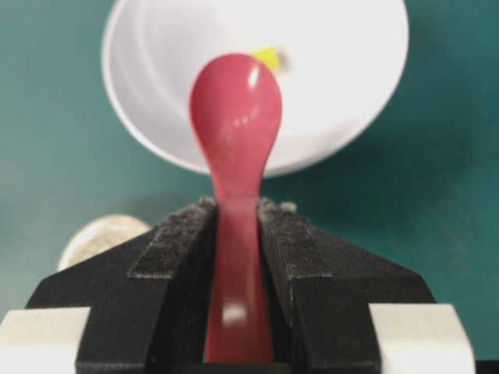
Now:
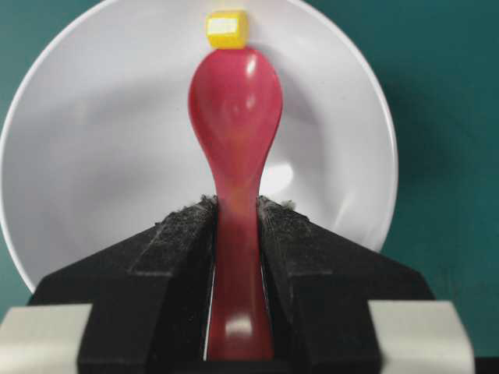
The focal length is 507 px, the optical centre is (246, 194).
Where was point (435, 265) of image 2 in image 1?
[447, 140]
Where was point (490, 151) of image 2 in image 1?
[484, 52]
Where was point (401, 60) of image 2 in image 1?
out of view
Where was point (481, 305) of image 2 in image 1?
[489, 168]
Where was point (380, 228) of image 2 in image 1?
[392, 68]
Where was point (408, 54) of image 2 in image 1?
out of view
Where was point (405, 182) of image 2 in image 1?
[416, 80]
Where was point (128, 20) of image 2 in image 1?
out of view
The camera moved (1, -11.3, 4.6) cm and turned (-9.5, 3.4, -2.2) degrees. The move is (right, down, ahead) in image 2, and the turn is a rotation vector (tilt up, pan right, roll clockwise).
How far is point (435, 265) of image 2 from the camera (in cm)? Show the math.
Same point in image 1: (447, 140)
Lens distortion: small
Without the rotation = (447, 140) rotated by (9.5, -3.4, 2.2) degrees = (422, 62)
Shift in y = 62 - 265 = -203 px
Pixels from centre = 62 - 194 = -132 px
Depth = (focal length * move down - pixels from centre * move ahead) / shift = (507 * (-11.3) - (-132) * 4.6) / (-203) = (-5729.1 - (-607.2)) / (-203) = -5121.9 / (-203) = 25.2 cm
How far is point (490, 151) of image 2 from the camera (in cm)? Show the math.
Same point in image 1: (484, 52)
Lens distortion: small
Without the rotation = (484, 52) rotated by (9.5, -3.4, 2.2) degrees = (468, -29)
Shift in y = -29 - 151 = -180 px
Pixels from centre = -29 - 194 = -223 px
Depth = (focal length * move down - pixels from centre * move ahead) / shift = (507 * (-11.3) - (-223) * 4.6) / (-180) = (-5729.1 - (-1025.8)) / (-180) = -4703.3 / (-180) = 26.1 cm
